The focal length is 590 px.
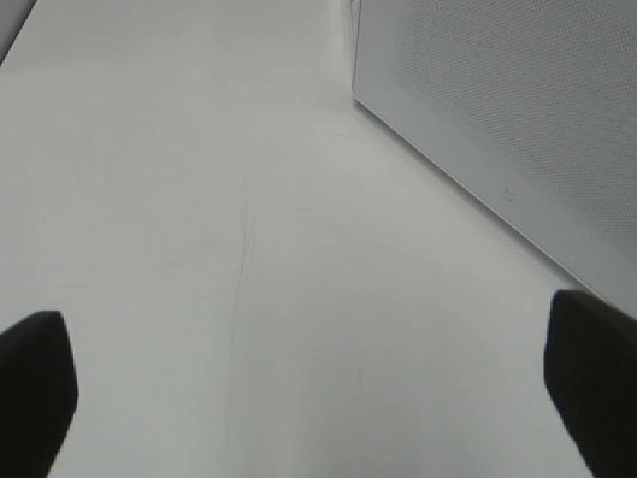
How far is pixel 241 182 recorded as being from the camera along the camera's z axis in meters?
0.48

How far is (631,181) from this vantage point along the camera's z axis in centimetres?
34.6

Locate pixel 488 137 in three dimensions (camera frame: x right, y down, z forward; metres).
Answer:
(0.122, -0.073, 0.427)

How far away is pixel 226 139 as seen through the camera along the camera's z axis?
0.52 metres

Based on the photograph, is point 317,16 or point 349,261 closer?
point 349,261

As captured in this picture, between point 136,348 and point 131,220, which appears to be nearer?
point 136,348

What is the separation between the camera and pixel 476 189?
1.533 feet

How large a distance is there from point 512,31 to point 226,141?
0.832ft

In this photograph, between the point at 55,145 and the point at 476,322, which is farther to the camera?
the point at 55,145

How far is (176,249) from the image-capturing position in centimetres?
43.7

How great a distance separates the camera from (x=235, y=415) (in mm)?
361

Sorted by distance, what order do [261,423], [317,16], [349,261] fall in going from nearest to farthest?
[261,423] < [349,261] < [317,16]

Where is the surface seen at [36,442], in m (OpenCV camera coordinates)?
(-0.050, 0.036, 0.108)

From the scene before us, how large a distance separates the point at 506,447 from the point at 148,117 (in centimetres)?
39.0

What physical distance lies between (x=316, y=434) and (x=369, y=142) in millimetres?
259

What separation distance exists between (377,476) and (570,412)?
24.6 centimetres

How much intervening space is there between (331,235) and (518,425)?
0.585ft

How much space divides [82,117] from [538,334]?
0.42 m

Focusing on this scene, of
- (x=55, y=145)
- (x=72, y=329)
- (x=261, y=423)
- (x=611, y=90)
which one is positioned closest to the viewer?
(x=611, y=90)

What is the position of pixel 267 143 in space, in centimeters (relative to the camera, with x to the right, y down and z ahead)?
(-4.4, -8.3, 51.3)

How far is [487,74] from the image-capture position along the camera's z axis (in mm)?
397

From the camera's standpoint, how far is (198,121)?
530mm

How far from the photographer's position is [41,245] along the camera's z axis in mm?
437
